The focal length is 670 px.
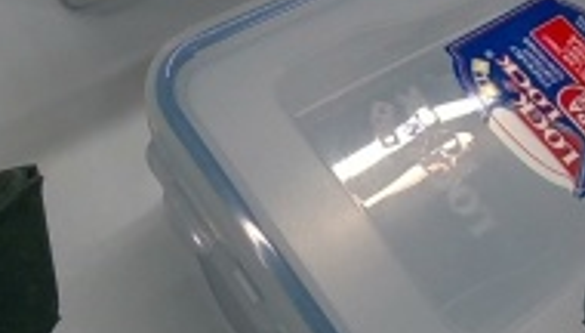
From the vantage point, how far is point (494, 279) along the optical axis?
14.8 cm

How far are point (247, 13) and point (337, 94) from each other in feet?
0.100

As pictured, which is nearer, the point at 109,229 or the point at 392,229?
the point at 392,229

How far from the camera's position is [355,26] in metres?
0.176

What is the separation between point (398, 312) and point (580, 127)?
71 millimetres

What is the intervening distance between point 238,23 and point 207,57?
0.041ft

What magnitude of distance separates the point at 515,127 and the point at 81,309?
13.3 centimetres

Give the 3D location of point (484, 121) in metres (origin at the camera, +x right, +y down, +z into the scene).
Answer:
(0.047, -0.011, 0.168)

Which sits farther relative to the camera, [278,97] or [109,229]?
[109,229]

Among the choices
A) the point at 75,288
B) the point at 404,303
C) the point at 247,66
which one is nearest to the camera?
the point at 404,303

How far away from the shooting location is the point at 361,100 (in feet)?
0.543

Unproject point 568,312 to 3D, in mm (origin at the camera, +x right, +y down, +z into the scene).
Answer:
(61, 33, 147)

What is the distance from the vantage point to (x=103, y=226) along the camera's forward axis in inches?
8.32

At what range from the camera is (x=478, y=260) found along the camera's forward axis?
149 mm

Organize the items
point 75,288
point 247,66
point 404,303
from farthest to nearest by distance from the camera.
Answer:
1. point 75,288
2. point 247,66
3. point 404,303

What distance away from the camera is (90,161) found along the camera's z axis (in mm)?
221

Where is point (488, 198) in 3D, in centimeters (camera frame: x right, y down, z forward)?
(4.6, 0.8, 15.7)

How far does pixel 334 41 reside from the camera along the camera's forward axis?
17.3 centimetres

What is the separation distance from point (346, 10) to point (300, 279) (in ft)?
0.246

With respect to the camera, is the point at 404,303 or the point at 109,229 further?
the point at 109,229

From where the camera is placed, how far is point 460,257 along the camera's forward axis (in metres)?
0.149

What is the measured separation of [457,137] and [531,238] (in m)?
0.030

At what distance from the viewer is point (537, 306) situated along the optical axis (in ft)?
0.481
